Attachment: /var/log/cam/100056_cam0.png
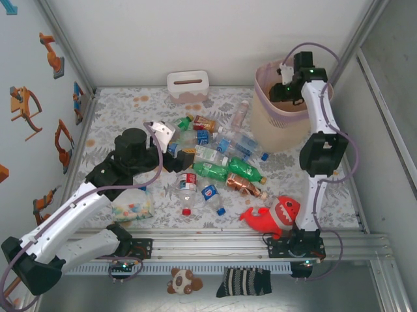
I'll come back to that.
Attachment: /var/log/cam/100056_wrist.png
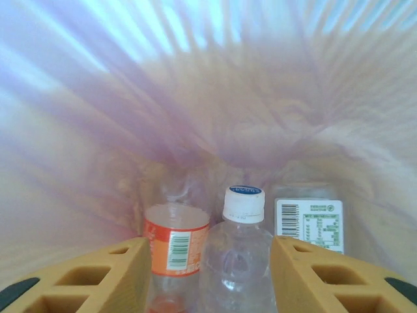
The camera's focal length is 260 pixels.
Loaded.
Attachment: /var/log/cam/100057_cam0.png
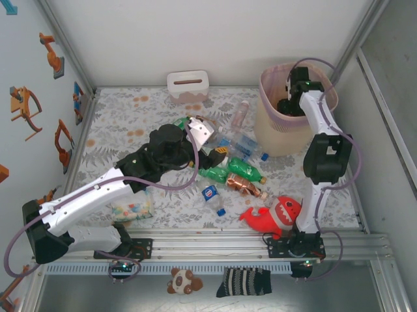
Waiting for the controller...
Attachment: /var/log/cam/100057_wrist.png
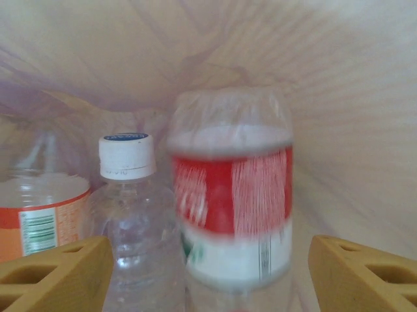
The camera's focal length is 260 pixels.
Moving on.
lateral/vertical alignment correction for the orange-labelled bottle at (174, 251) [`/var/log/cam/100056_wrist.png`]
0.027 m to the left; 0.083 m down.
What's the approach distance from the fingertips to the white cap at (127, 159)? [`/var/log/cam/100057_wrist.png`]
0.051 m.
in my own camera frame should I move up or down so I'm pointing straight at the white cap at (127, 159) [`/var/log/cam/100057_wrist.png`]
Up.
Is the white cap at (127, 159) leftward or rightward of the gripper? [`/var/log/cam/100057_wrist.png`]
Left.
